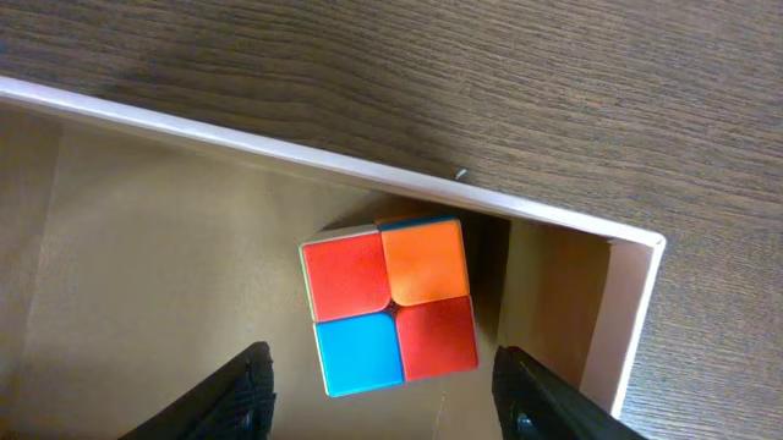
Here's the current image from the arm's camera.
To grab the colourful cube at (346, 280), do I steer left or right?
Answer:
left
